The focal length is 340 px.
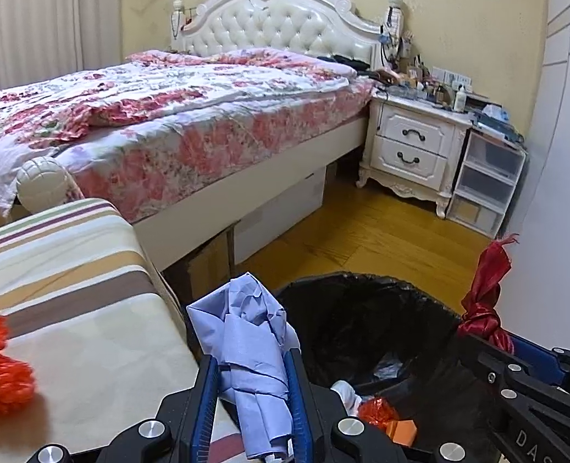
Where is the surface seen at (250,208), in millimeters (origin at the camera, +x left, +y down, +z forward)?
(109, -74, 1087)

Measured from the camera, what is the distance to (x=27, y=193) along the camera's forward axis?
41.8 cm

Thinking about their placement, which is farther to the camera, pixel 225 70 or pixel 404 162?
pixel 404 162

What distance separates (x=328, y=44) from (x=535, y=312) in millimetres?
1900

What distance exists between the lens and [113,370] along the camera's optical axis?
0.166 m

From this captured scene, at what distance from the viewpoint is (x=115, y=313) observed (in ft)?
0.668

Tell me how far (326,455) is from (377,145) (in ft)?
5.910

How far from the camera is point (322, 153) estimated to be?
1.415m

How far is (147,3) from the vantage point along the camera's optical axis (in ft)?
8.193

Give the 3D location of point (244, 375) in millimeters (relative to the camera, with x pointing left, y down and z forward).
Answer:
(12, 44, 97)

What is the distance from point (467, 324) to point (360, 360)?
245 millimetres

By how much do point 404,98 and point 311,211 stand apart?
784mm

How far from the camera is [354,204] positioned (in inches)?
67.44

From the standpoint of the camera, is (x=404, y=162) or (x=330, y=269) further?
(x=404, y=162)

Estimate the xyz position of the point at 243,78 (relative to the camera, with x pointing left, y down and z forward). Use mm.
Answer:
(136, -554, 1122)

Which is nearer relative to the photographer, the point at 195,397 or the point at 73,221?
the point at 195,397

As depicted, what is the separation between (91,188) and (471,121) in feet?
5.383

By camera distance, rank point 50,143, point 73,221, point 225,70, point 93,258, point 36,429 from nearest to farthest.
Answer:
1. point 36,429
2. point 93,258
3. point 73,221
4. point 50,143
5. point 225,70

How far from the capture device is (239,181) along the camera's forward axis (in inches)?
38.46

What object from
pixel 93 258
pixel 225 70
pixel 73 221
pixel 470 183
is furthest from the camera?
pixel 470 183

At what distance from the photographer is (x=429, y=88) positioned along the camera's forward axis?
1667mm

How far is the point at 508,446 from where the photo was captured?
76 millimetres

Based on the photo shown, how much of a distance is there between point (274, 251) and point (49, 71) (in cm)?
248.3
